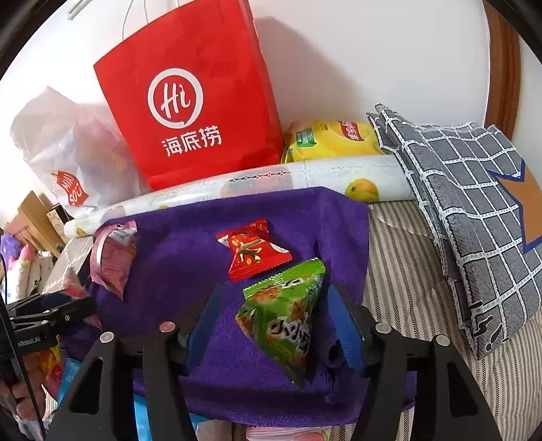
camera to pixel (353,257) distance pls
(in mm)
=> 158
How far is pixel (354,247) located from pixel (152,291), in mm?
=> 209
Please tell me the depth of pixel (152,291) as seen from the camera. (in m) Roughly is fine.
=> 0.20
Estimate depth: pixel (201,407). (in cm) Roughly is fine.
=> 11
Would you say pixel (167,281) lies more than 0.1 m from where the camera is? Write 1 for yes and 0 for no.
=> 1
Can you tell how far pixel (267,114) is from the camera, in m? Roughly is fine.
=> 0.23
